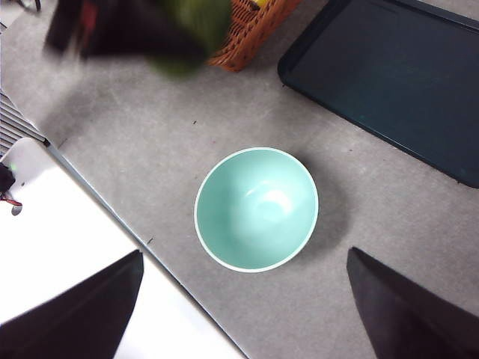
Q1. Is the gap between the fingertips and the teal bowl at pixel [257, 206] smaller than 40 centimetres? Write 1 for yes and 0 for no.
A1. 1

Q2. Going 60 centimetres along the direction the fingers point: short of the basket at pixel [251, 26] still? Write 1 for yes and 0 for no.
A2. 0

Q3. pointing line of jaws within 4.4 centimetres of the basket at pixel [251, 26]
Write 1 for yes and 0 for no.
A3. 0

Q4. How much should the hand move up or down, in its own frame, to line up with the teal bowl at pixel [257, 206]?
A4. 8.8 centimetres down

